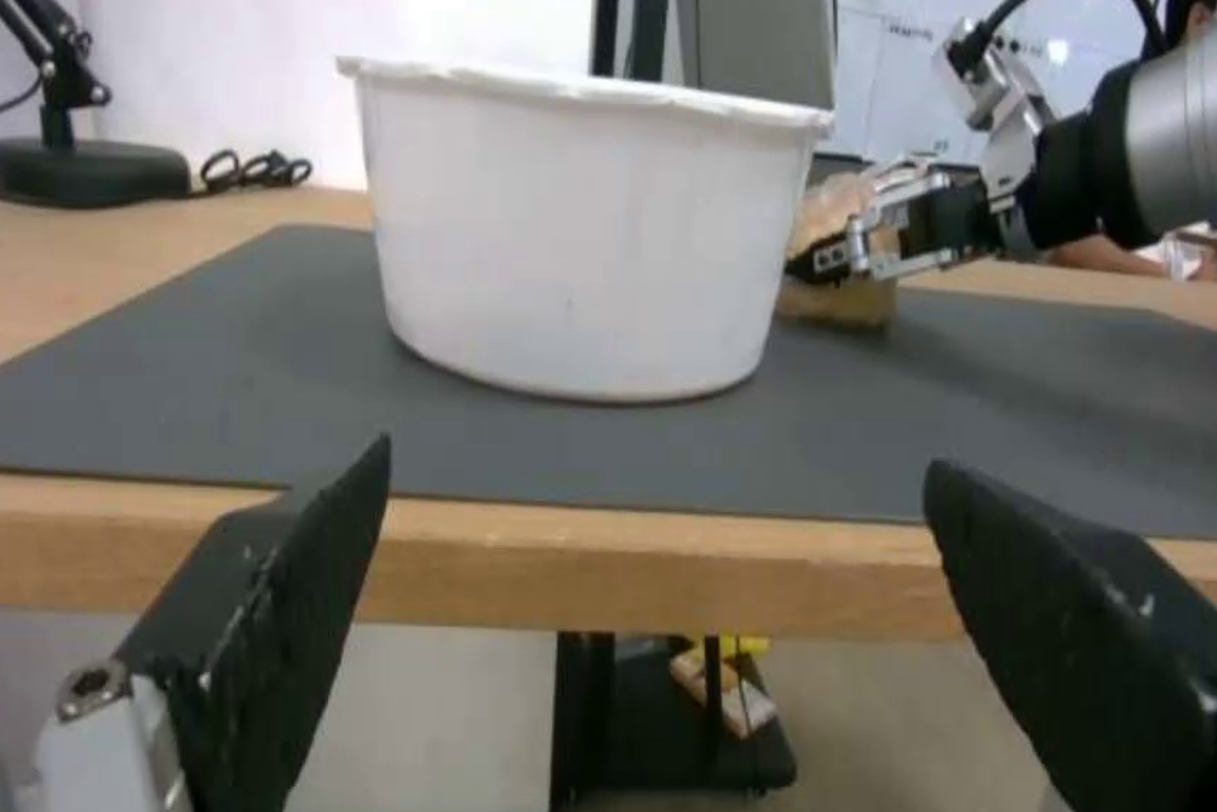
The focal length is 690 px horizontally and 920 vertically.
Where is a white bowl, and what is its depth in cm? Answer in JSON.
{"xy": [581, 233], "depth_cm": 25.6}
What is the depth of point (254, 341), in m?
0.314
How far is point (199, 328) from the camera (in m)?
0.319
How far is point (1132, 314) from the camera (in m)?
0.640
